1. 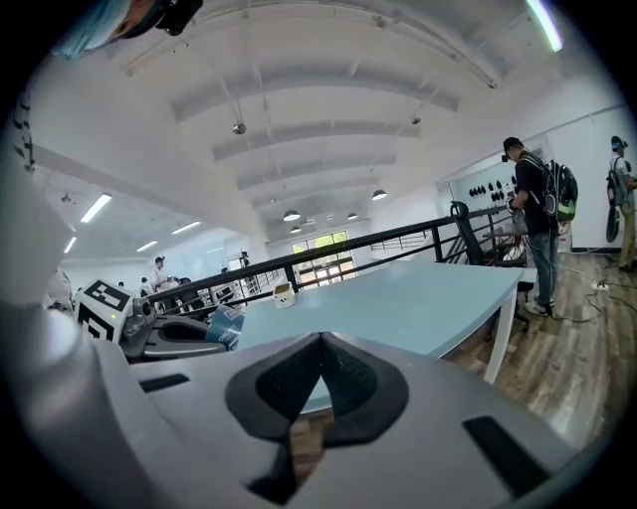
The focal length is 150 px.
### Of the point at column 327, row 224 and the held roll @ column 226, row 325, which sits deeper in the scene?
the point at column 327, row 224

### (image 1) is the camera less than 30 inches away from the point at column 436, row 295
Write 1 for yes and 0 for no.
1

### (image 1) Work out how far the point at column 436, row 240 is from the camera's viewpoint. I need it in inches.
49.2 inches

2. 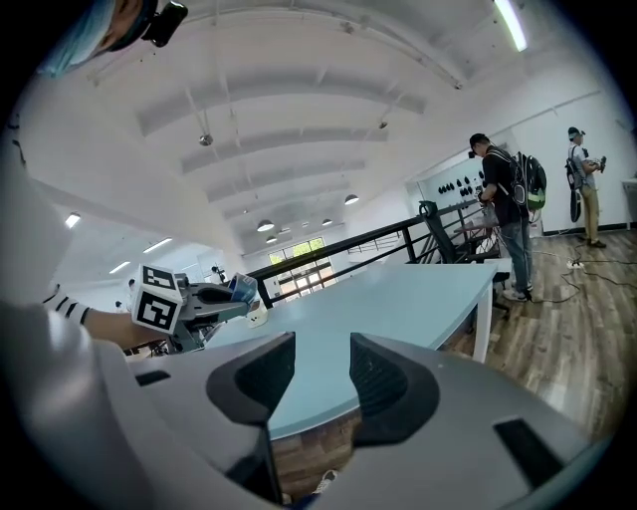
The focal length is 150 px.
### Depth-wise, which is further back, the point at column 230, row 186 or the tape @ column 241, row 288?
the point at column 230, row 186

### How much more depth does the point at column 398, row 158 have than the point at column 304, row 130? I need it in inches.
41.7 inches

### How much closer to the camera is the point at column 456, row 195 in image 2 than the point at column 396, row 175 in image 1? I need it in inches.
43.4 inches

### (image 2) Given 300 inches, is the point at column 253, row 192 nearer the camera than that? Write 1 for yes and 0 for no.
1

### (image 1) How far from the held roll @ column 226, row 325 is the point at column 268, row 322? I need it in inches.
19.0 inches

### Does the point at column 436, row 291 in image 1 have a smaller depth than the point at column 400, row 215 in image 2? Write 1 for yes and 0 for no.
1

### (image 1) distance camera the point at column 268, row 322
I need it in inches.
24.3 inches

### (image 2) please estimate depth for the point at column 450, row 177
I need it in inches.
154.8 inches

